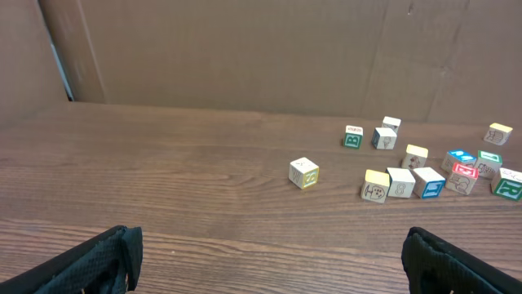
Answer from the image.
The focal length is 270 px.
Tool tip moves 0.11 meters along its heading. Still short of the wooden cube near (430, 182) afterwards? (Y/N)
Y
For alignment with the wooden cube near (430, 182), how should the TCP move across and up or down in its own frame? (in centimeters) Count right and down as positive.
[22.9, 12.8]
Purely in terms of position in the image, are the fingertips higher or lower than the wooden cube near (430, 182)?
lower
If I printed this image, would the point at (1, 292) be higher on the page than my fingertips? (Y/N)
N
